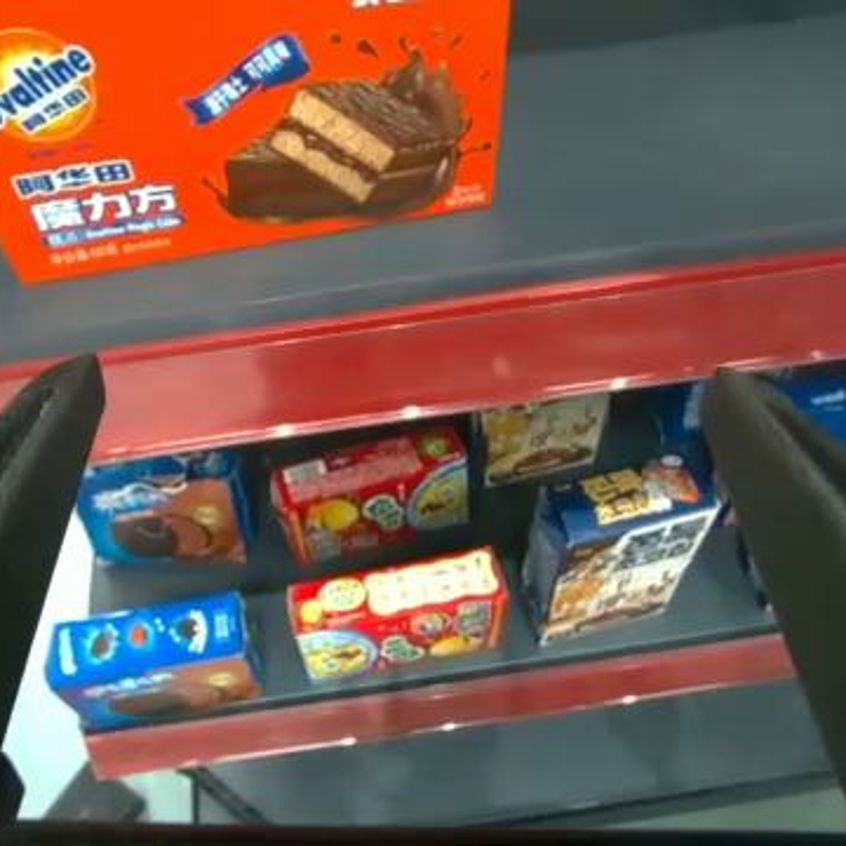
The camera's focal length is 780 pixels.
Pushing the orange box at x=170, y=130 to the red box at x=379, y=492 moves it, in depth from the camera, farther
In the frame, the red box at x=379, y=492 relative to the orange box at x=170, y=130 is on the right.
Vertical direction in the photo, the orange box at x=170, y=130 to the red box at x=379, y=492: down.
